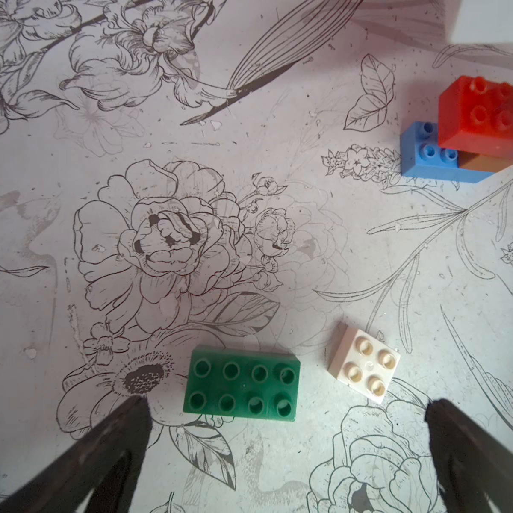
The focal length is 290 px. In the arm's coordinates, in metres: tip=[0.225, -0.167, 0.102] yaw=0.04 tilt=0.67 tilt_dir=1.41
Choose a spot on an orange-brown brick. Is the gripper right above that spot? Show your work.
Orange-brown brick: at (480, 161)
Spot straight below the gripper: (272, 370)
Offset right in the picture ≈ 0.136 m
Offset up in the picture ≈ 0.123 m
Picture right, in the arm's axes = (cos(yaw), sin(yaw)) = (cos(0.04), sin(0.04)) = (0.999, 0.040)
Picture up, in the arm's axes = (-sin(yaw), cos(yaw)) = (-0.040, 0.999)
Move = offset right * picture right + offset up * picture up = 0.136 * (0.999, 0.040) + 0.123 * (-0.040, 0.999) = (0.131, 0.128) m
New position = tip + move = (0.225, -0.167) + (0.131, 0.128) = (0.356, -0.039) m
Distance to move = sqrt(0.131^2 + 0.128^2) = 0.183 m
Lined up (within 0.02 m)? 0.183 >= 0.02, so no
